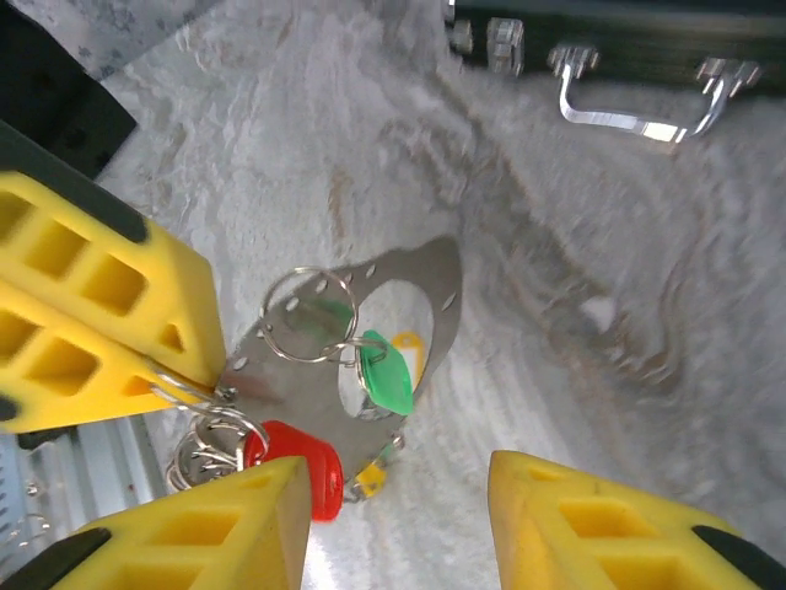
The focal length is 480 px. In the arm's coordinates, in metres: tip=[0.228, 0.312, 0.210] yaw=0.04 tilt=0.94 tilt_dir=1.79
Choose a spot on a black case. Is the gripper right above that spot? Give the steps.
Black case: at (590, 37)
Spot straight below the gripper: (484, 519)
Offset right in the image ≈ 0.104 m
Offset up in the image ≈ 0.285 m
Image right, in the arm's axes = (cos(yaw), sin(yaw)) = (cos(0.04), sin(0.04)) = (0.999, 0.040)
Image up, in the arm's axes = (-sin(yaw), cos(yaw)) = (-0.040, 0.999)
Move = offset right * image right + offset up * image up = 0.104 * (0.999, 0.040) + 0.285 * (-0.040, 0.999) = (0.092, 0.289) m
Target = tip + move = (0.228, 0.312) + (0.092, 0.289) = (0.320, 0.601) m
Length of the move = sqrt(0.092^2 + 0.289^2) = 0.303 m
Lined up (within 0.02 m)? 0.303 >= 0.02, so no
